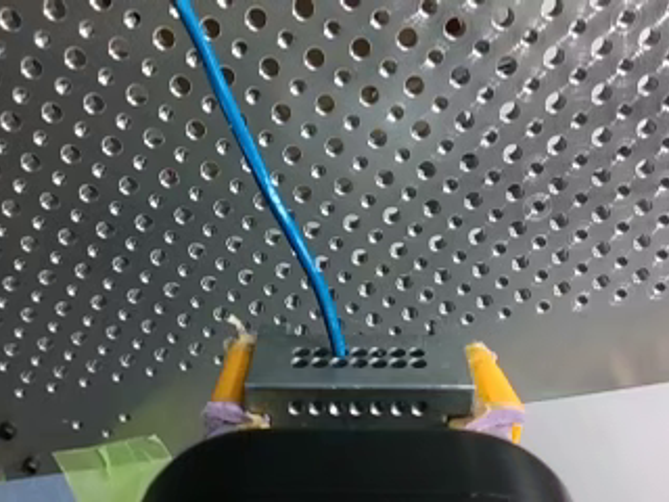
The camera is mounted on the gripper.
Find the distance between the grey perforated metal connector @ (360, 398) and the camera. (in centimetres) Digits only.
12.4
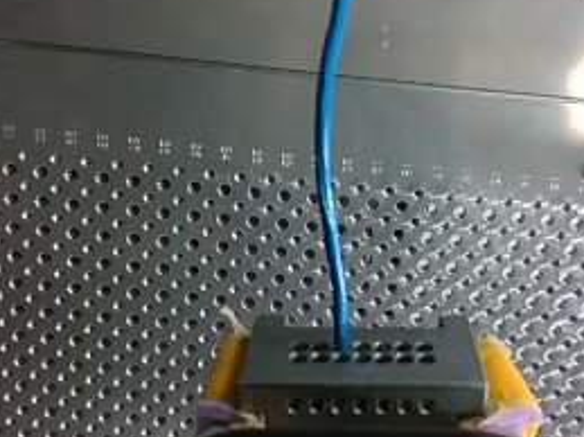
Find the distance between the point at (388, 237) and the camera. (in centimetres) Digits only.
46.0
